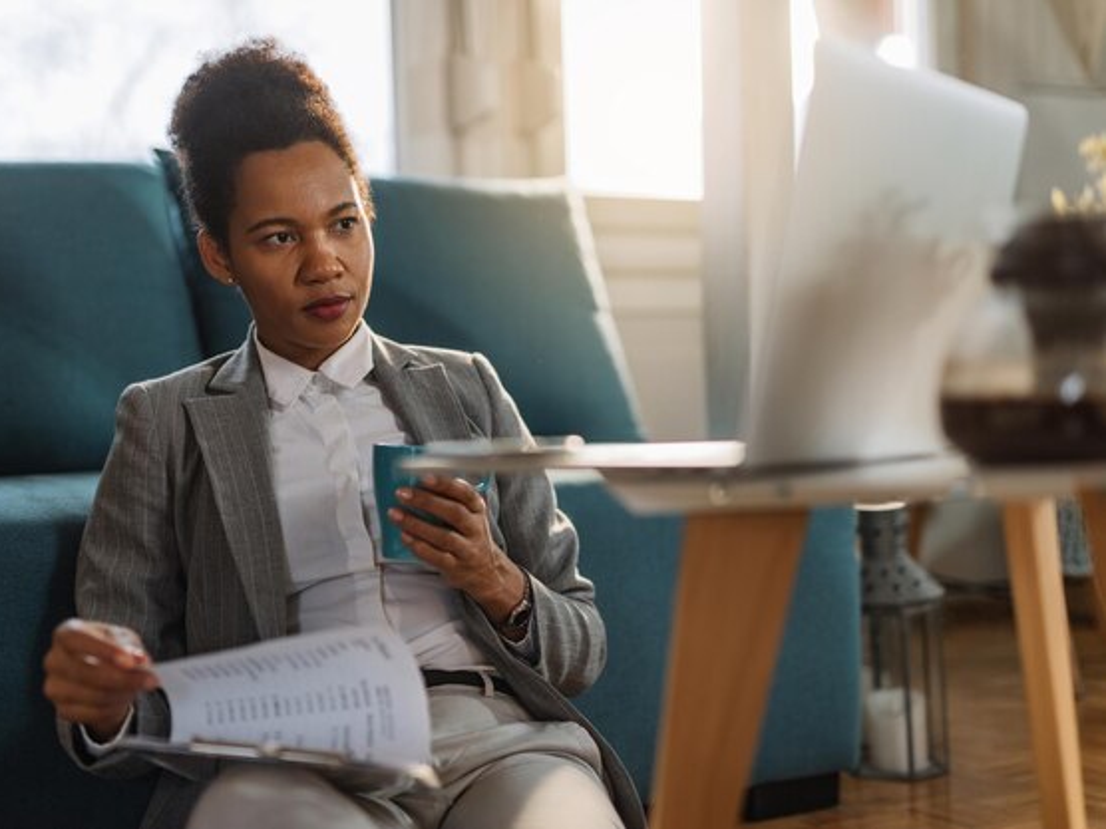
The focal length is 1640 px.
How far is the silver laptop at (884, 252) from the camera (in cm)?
97.0
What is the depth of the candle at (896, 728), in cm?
243.4
